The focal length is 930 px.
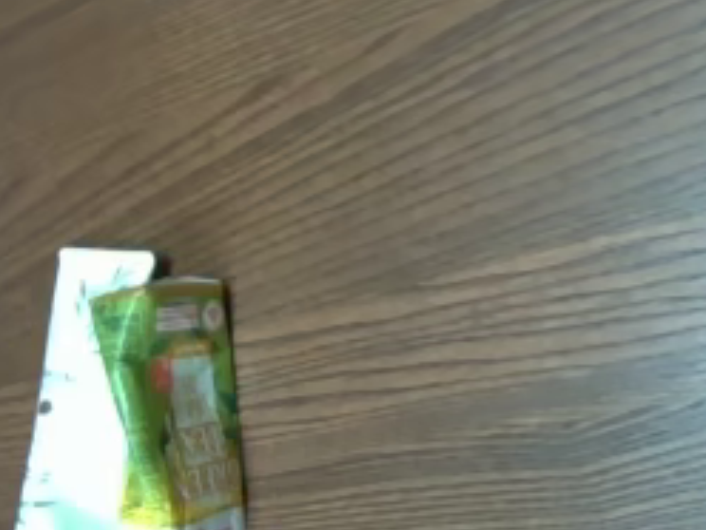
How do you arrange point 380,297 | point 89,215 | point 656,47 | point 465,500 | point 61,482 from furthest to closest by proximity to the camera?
1. point 89,215
2. point 61,482
3. point 380,297
4. point 465,500
5. point 656,47

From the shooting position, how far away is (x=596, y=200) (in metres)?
0.380

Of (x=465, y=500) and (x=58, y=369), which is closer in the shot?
(x=465, y=500)

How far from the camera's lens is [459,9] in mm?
421

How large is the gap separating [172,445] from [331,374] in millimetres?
78

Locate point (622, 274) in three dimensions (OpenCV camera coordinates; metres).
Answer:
(0.112, 0.004, 0.373)

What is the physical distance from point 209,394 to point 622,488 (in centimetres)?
20.3

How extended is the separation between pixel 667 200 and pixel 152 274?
0.270 m

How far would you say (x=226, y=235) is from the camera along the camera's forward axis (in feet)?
1.602

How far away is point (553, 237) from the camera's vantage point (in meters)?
0.390

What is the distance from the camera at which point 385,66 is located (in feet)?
1.445

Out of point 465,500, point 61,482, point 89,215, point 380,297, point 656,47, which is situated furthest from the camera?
point 89,215

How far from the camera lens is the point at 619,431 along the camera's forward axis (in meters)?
0.370

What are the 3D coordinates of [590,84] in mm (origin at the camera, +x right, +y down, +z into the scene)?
(102, -77, 384)

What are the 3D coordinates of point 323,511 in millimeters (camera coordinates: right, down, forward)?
(-12, 117, 448)

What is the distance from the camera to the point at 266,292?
1.549 feet

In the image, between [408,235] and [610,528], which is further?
[408,235]

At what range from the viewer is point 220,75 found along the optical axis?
49.5 cm

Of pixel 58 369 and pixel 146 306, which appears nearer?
pixel 146 306

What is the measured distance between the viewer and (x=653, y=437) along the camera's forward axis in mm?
362

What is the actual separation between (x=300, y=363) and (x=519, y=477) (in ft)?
0.408

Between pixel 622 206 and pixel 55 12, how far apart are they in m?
0.361
